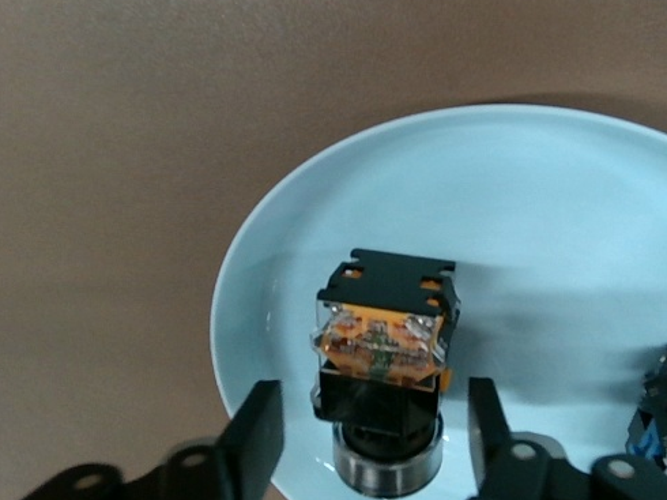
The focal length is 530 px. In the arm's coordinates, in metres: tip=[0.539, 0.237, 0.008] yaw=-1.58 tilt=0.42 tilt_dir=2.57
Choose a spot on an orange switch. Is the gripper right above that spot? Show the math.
Orange switch: pixel (383, 344)
Where the gripper would land: (376, 405)
Gap right in the picture ≈ 0.007 m
Gap up in the picture ≈ 0.034 m
Picture right, in the arm's axes = (cos(yaw), sin(yaw)) = (cos(-1.58), sin(-1.58)) = (-0.009, -1.000)
Picture up, in the arm's axes = (-sin(yaw), cos(yaw)) = (1.000, -0.009)
Move = gap right × picture right + gap up × picture up = 0.007 × (-0.009, -1.000) + 0.034 × (1.000, -0.009) = (0.034, -0.007) m
Target = tip + move = (0.539, 0.237) + (0.034, -0.007) = (0.573, 0.230) m
Length of the move = √(0.034² + (-0.007)²) = 0.035 m
Lined up (within 0.02 m)? 0.035 ≥ 0.02, so no
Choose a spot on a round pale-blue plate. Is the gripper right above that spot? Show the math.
Round pale-blue plate: pixel (542, 215)
Where the gripper would land: (376, 405)
Gap right in the picture ≈ 0.044 m
Gap up in the picture ≈ 0.062 m
Picture right, in the arm's axes = (cos(yaw), sin(yaw)) = (cos(-1.58), sin(-1.58)) = (-0.009, -1.000)
Picture up, in the arm's axes = (-sin(yaw), cos(yaw)) = (1.000, -0.009)
Move = gap right × picture right + gap up × picture up = 0.044 × (-0.009, -1.000) + 0.062 × (1.000, -0.009) = (0.062, -0.045) m
Target = tip + move = (0.539, 0.237) + (0.062, -0.045) = (0.601, 0.192) m
Length of the move = √(0.062² + (-0.045)²) = 0.077 m
Lined up (within 0.02 m)? 0.077 ≥ 0.02, so no
